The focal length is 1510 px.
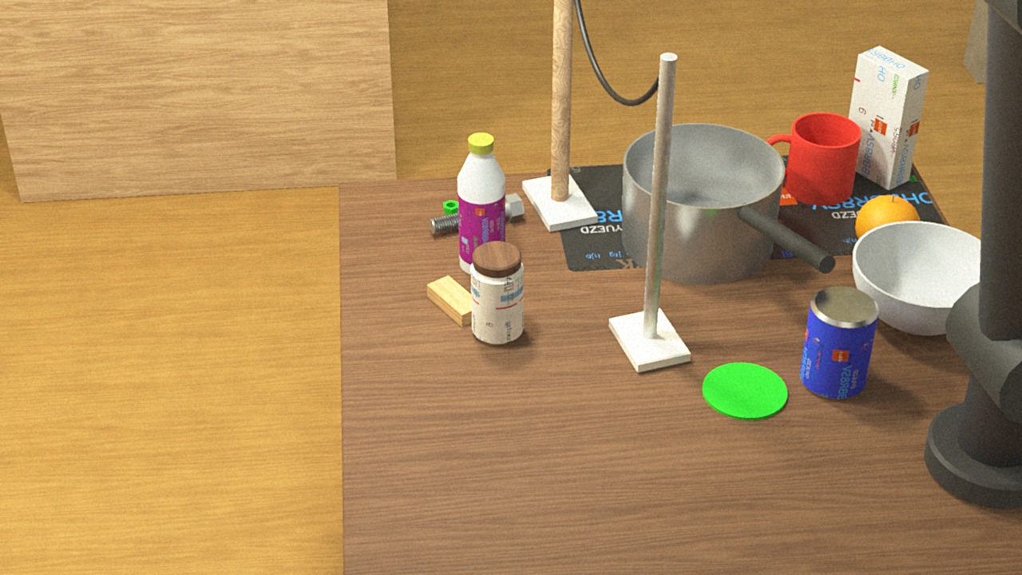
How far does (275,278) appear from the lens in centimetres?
296.9

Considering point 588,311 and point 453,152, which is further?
point 453,152

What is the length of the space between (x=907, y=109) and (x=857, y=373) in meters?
0.460

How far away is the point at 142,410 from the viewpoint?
2.658 meters

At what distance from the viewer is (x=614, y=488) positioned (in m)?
1.589

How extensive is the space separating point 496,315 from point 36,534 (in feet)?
3.491

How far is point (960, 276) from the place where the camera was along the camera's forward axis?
1.839 meters

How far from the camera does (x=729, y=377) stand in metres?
1.726

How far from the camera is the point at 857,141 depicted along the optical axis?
6.475 ft

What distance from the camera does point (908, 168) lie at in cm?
204.5

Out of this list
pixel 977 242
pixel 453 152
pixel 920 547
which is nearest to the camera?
pixel 920 547

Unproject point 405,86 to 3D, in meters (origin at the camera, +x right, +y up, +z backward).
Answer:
(-0.250, 0.475, -3.578)

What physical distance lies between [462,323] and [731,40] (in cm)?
215.4

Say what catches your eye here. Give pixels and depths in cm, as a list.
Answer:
- coaster [744,391]: 170.6 cm
- bottle [480,199]: 181.9 cm

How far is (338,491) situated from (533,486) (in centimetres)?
96.5

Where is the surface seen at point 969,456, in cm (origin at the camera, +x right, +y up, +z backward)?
(47.8, -17.6, -157.6)

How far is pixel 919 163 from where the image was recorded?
130.16 inches

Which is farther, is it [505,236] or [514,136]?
[514,136]
